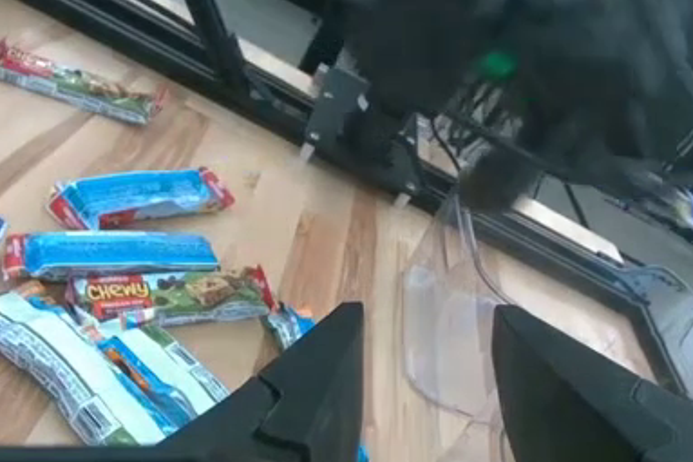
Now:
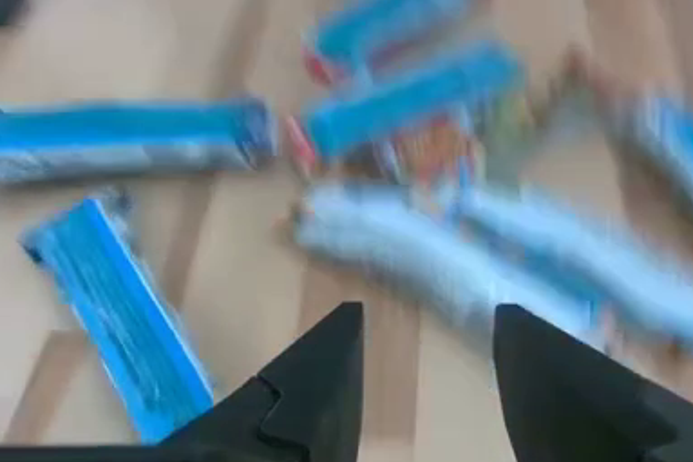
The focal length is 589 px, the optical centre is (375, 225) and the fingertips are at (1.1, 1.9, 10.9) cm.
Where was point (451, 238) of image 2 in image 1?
[96, 357]
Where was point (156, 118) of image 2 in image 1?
out of view
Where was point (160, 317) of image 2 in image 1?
out of view
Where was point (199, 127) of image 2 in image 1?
out of view
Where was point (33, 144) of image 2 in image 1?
out of view
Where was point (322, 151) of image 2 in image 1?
[28, 264]
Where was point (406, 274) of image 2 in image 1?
[47, 371]
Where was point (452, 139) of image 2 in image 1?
[137, 290]
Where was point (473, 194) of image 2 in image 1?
[131, 333]
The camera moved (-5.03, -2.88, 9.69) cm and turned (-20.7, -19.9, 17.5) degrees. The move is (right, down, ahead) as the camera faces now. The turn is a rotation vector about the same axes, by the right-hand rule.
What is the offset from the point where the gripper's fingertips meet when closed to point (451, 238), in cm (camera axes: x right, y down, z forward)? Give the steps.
In image 1: (96, 357)
Lens distortion: small
With the camera's turn undone = (96, 357) rotated by (20.7, 19.9, -17.5) degrees = (337, 180)
Parallax in x = 337 - 451 = -114 px
Pixels from centre = 337 - 375 = -38 px
Depth = (focal length * move right - pixels from centre * move ahead) / parallax = (589 * (-5.03) - (-38) * 9.69) / (-114) = (-2962.67 - (-368.22)) / (-114) = -2594.45 / (-114) = 22.8 cm
Right of the camera = (x - centre x) * depth / focal length = (451 - 375) * 22.8 / 589 = 2.9 cm
Down from the camera = (y - centre y) * depth / focal length = (238 - 225) * 22.8 / 589 = 0.5 cm
From the fingertips = (right, down, depth) - fingertips = (2.9, 0.5, 22.8) - (1.1, 1.9, 10.9) = (1.8, -1.4, 11.9) cm
Would the fingertips close on that exact spot? no
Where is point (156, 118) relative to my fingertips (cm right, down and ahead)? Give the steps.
In image 1: out of view, so can't triangulate
Estimated depth ≈ 24.5 cm
Right of the camera = (x - centre x) * depth / focal length = (156 - 375) * 24.5 / 589 = -9.1 cm
Down from the camera = (y - centre y) * depth / focal length = (118 - 225) * 24.5 / 589 = -4.5 cm
From the fingertips = (right, down, depth) - fingertips = (-9.1, -4.5, 24.5) - (1.1, 1.9, 10.9) = (-10.2, -6.4, 13.6) cm
Would the fingertips close on that exact spot? no
